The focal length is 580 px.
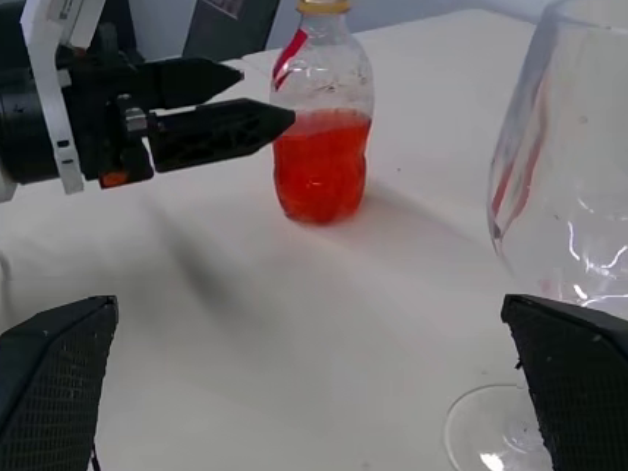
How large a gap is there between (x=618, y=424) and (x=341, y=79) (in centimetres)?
29.7

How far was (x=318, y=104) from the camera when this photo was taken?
349 millimetres

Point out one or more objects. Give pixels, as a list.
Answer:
- wine glass [611, 199]

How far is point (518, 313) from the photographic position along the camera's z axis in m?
0.10

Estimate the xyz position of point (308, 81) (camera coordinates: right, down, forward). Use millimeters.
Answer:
(-3, -90, 342)

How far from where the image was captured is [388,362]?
0.29 metres

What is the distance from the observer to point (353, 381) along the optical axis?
27.9 centimetres

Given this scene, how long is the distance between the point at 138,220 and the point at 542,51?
0.31 m

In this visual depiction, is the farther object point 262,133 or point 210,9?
point 210,9

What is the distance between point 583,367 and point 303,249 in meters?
0.29

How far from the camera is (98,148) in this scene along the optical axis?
0.27 meters

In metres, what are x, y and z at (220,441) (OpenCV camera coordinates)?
(-0.041, 0.092, 0.250)

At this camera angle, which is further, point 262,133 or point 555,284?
point 262,133

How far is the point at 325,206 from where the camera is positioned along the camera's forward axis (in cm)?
39.0

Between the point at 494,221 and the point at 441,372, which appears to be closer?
the point at 494,221

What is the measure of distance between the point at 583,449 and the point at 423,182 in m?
0.37

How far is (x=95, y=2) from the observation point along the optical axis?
0.25 meters

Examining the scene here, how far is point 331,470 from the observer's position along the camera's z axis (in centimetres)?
23.8
